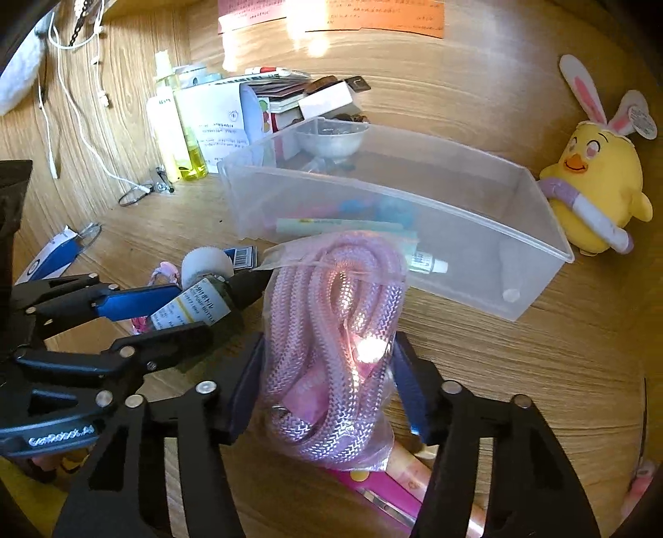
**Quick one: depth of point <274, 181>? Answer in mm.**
165 mm.

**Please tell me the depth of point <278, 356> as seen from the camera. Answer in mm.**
103 mm.

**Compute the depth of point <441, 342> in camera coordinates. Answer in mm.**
151 mm.

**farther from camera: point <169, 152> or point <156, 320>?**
Point <169, 152>.

